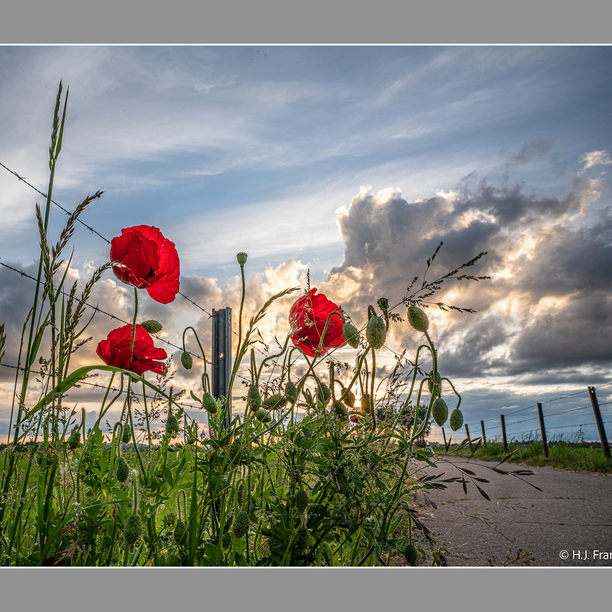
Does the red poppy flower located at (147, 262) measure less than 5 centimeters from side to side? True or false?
False.
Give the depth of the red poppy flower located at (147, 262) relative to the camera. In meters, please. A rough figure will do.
The camera is 0.47 meters from the red poppy flower located at (147, 262).
